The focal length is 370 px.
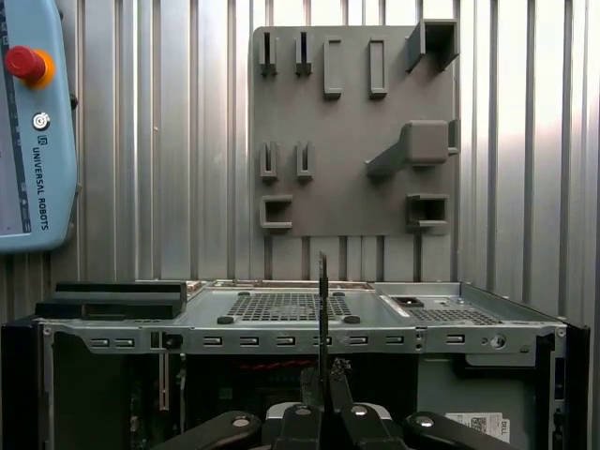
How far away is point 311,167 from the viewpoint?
14.22 inches

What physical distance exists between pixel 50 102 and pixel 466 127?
41.3cm

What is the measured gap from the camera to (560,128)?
38.9cm

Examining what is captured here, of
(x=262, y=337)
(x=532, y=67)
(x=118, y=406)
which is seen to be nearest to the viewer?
(x=262, y=337)

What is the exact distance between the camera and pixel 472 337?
0.227 meters

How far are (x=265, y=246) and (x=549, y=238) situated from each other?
0.301 metres

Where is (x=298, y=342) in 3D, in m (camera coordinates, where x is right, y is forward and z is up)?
(0.000, 0.224, -0.068)

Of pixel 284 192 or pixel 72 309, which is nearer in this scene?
pixel 72 309

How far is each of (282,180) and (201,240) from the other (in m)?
0.106

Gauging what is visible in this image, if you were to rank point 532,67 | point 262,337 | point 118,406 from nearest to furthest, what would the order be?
point 262,337
point 118,406
point 532,67

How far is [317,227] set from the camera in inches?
15.21

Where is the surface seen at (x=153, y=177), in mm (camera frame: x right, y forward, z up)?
(-153, 389, 55)

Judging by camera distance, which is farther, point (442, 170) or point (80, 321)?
point (442, 170)

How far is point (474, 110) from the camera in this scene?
38.8 cm

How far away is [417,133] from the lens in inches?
9.69

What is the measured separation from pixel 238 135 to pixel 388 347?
0.262 metres

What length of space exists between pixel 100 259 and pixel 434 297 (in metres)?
0.348

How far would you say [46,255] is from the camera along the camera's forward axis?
1.276 feet

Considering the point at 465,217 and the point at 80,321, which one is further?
the point at 465,217

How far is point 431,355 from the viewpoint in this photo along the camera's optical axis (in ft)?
0.786

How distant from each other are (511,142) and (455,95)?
0.257ft

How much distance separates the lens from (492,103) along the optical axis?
38.8 centimetres

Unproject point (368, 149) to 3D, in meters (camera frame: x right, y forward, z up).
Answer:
(0.072, 0.382, 0.083)
